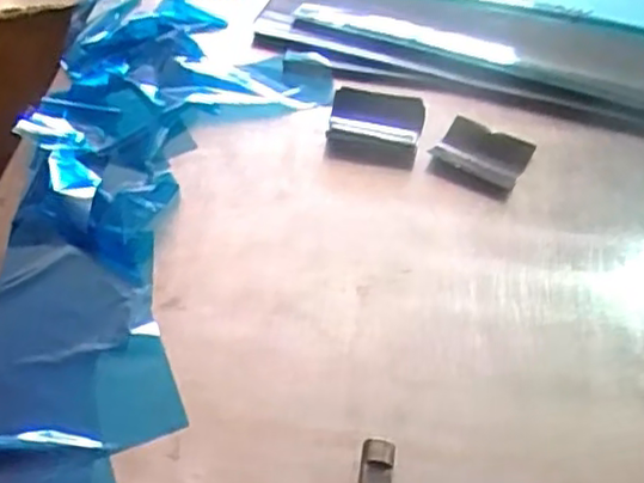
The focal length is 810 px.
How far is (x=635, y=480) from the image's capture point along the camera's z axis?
0.400 metres

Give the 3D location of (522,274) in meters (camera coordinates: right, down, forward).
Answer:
(0.122, 0.020, 0.490)

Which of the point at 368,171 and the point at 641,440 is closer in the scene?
the point at 641,440

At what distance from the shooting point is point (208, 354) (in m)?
0.470

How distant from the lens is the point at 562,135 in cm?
56.6

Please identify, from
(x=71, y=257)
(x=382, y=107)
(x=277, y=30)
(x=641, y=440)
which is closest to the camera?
(x=641, y=440)

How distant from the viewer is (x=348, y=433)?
425 mm

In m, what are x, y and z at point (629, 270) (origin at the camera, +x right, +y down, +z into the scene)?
(0.184, 0.018, 0.485)

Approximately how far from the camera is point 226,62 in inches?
25.56

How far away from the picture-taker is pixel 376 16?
2.135 ft

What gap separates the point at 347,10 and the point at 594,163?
24.5 centimetres

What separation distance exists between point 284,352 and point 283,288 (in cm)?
4.5

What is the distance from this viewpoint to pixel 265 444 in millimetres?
425

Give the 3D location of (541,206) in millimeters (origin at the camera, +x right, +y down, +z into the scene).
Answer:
(142, -23, 522)

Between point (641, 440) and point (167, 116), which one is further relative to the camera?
point (167, 116)

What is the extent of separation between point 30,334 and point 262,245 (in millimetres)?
150

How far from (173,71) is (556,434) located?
40.3 centimetres

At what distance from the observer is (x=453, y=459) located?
1.364ft

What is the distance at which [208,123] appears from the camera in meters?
0.607

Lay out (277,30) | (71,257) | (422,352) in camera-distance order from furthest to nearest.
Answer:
(277,30)
(71,257)
(422,352)

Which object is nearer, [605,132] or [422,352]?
[422,352]

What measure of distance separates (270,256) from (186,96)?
0.581 feet

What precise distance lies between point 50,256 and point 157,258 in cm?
7.8
